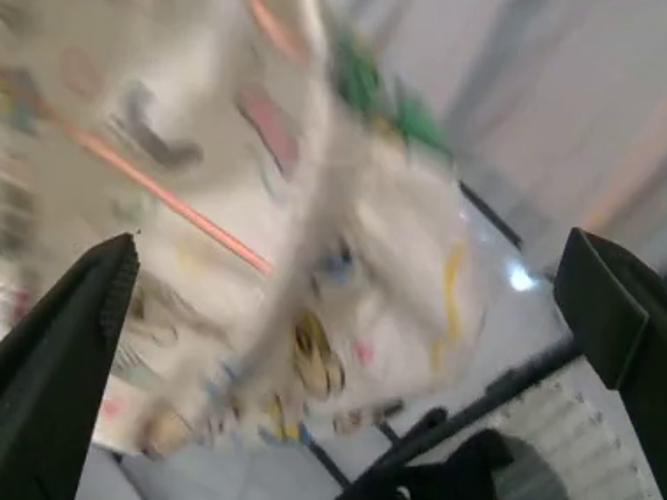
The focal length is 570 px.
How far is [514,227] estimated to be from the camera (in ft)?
4.571

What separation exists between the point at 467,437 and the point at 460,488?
14.3cm

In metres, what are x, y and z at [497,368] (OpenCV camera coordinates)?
(0.356, 0.261, 1.265)

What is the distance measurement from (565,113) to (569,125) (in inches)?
1.05

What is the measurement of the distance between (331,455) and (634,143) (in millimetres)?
795

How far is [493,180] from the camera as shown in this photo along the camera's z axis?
136.2cm

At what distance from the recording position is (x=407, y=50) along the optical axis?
1.291 metres

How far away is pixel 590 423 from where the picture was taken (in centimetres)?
81.1

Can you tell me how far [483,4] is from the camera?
1.101 meters

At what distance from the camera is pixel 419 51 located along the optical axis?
1.273 metres

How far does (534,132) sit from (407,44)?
337 millimetres

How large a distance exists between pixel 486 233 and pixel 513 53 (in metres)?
0.458

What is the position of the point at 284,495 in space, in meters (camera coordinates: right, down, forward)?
(-0.093, 0.453, 1.036)

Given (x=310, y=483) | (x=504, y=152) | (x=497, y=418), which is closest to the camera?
(x=497, y=418)

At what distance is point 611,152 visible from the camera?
1088mm

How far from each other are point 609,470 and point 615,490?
27mm

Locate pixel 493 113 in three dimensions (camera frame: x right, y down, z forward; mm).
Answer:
(343, -295, 1258)

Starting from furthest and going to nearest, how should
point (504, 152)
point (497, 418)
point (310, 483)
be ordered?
1. point (504, 152)
2. point (310, 483)
3. point (497, 418)

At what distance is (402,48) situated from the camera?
4.240 feet

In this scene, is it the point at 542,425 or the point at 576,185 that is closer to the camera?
the point at 542,425

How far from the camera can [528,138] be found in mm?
1231

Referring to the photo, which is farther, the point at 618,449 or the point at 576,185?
the point at 576,185

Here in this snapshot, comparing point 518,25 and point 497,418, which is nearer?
point 497,418
